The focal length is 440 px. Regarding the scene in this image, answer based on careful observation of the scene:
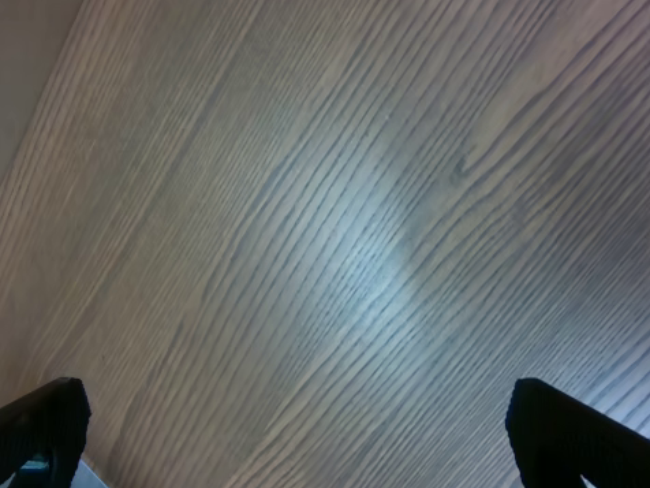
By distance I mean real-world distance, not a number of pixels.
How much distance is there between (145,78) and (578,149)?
0.35m

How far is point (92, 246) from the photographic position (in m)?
0.42

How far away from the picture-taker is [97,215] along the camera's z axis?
41.4 centimetres

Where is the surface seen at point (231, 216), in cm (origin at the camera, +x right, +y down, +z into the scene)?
(-8.1, -2.4, 37.9)

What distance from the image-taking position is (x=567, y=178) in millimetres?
315

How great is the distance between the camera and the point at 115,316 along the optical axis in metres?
0.42

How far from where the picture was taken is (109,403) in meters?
0.43

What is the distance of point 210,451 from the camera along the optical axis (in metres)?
0.40

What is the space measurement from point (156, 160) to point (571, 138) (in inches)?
13.04

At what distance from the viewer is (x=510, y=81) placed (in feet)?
1.05

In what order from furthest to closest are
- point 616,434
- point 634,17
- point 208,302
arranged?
point 208,302 > point 634,17 > point 616,434

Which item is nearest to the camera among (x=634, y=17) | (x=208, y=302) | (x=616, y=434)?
(x=616, y=434)

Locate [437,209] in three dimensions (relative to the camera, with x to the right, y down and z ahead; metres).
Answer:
(0.083, -0.026, 0.337)

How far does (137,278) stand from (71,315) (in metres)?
0.09

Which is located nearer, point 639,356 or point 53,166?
point 639,356

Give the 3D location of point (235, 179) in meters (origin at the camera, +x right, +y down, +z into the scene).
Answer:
(-0.077, -0.055, 0.375)

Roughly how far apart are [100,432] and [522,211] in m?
0.44

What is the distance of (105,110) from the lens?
0.40m

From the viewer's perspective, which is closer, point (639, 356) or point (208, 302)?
point (639, 356)

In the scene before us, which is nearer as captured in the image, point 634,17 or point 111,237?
point 634,17

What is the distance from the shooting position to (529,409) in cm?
9.0

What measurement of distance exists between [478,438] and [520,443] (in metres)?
0.28

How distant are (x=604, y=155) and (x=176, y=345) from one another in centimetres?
37.1
